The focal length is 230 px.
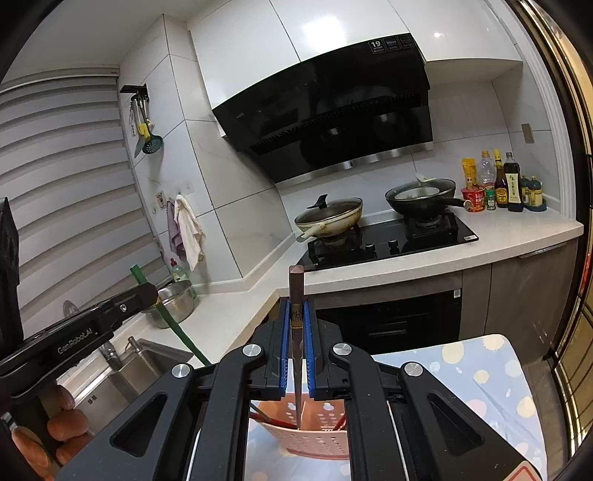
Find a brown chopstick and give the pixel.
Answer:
(295, 283)

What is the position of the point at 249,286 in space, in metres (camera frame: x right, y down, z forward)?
(-0.196, 0.154, 0.923)

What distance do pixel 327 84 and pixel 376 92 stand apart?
18.9 centimetres

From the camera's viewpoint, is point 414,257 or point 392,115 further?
point 392,115

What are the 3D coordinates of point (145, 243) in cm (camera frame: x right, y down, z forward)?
(-75.9, -2.6, 96.6)

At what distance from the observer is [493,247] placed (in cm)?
54.4

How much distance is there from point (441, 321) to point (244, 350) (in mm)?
853

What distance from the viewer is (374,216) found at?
3.858 feet

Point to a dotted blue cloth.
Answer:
(482,381)

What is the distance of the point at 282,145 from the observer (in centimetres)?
103.5

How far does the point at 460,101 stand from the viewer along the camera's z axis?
780 mm

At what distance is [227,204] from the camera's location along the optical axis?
89.9cm

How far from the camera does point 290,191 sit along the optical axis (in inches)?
51.64

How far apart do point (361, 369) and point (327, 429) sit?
35.3 cm

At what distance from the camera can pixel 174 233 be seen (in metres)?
0.88

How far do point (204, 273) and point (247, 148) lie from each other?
60.6 cm

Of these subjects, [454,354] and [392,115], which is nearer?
[454,354]

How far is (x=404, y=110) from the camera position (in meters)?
0.79

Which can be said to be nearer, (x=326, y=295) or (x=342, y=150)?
(x=326, y=295)
